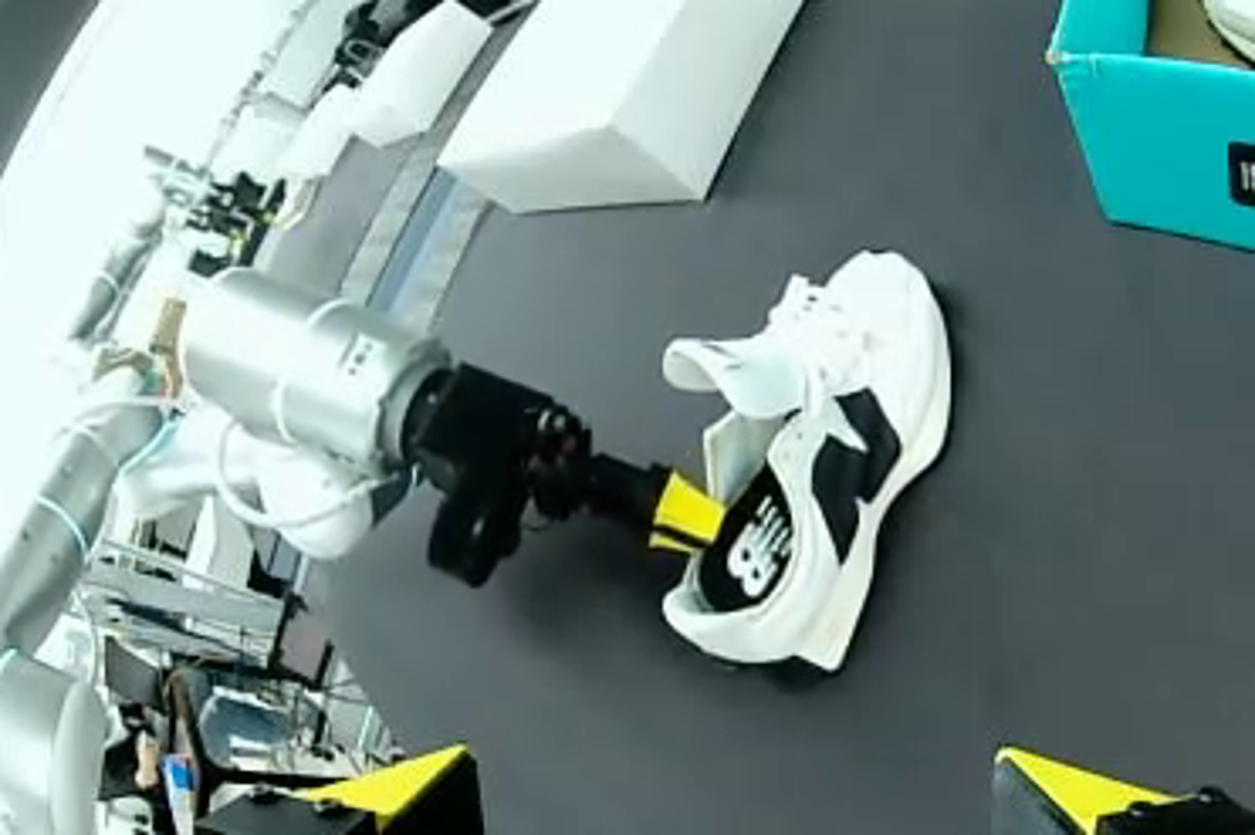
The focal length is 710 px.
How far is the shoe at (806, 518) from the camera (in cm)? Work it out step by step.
Actual span ≈ 24.1 cm
Opposite edges: (806, 285), (806, 660)
Span in the image = 660 - 285 = 375 px
Depth = focal length · actual span / span in the image = 710 · 24.1 / 375 = 45.6 cm
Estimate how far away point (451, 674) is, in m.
0.709
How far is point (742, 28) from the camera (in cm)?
61.5
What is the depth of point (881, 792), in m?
0.413
